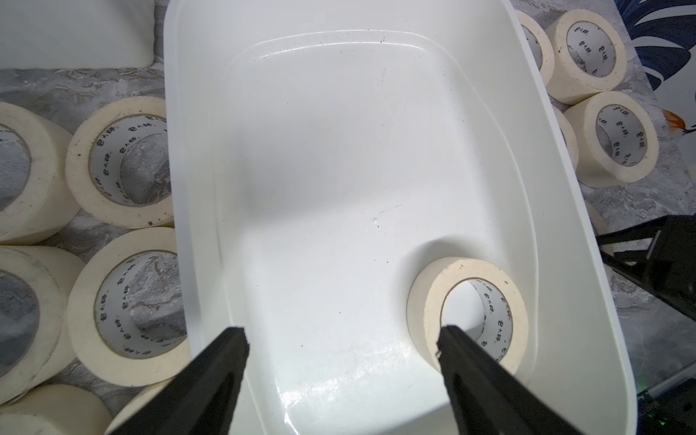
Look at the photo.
[INFO] the shallow off-white plastic storage box near (368, 153) from gripper fingertips: 221 mm.
